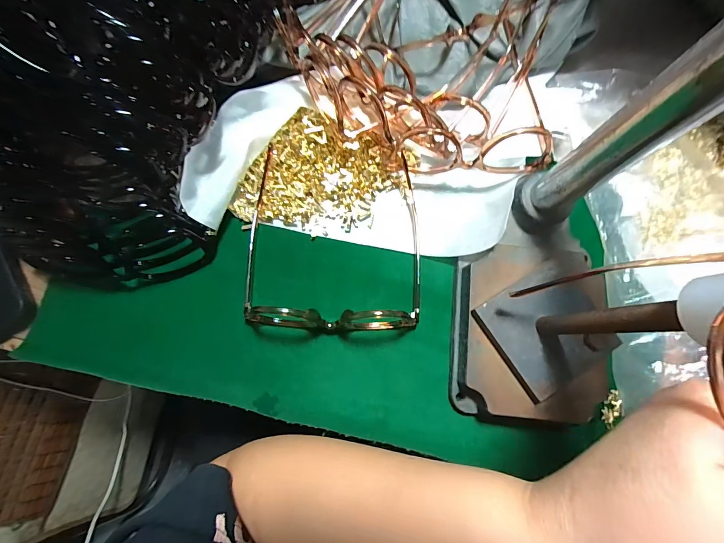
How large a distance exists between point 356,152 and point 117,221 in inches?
8.27

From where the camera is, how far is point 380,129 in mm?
299

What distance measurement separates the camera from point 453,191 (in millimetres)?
319

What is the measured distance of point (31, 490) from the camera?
66.3 cm

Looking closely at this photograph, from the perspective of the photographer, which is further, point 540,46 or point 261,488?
point 540,46

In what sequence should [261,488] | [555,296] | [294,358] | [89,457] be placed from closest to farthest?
1. [261,488]
2. [555,296]
3. [294,358]
4. [89,457]

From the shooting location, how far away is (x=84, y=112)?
24.5 cm

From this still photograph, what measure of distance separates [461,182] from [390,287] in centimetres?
11.9

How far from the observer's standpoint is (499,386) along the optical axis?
25.7 centimetres

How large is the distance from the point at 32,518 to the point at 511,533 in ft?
3.187

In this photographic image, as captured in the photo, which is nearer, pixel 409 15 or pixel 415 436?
pixel 415 436

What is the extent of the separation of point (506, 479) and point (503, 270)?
167 millimetres

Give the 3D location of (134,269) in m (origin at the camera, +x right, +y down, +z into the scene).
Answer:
(-0.187, -0.002, 0.282)

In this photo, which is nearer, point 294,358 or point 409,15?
point 294,358

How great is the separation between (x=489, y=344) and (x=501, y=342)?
0.011m

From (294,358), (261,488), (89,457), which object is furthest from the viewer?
(89,457)

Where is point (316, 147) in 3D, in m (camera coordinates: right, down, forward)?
(-0.040, -0.110, 0.306)

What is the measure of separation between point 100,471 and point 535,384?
0.928 m

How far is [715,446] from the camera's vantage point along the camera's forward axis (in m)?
0.094

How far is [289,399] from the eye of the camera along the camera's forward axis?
11.06 inches

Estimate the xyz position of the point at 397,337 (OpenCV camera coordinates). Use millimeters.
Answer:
(30, 56, 294)

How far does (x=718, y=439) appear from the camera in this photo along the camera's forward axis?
95mm

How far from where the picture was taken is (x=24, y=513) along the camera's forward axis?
0.659 meters
